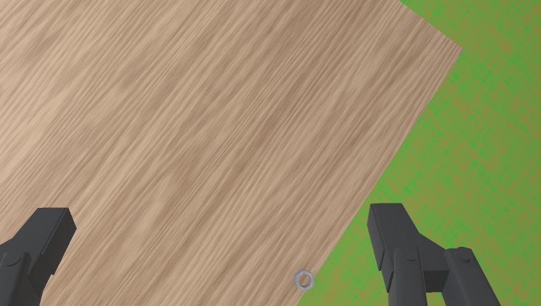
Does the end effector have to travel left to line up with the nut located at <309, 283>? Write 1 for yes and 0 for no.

0

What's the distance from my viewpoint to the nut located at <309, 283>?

0.225 meters

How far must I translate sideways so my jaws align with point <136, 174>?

left: 0.053 meters

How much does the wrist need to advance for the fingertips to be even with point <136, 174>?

0.072 meters

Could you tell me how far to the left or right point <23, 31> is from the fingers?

left: 0.112 meters

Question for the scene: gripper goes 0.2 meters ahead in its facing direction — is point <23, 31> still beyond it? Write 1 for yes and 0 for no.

0

